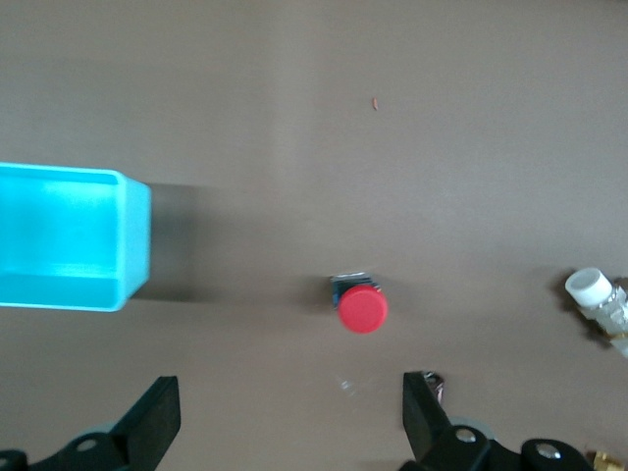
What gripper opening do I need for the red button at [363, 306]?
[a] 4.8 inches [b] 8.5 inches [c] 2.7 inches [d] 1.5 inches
[d]
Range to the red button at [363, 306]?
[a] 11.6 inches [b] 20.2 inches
[a]
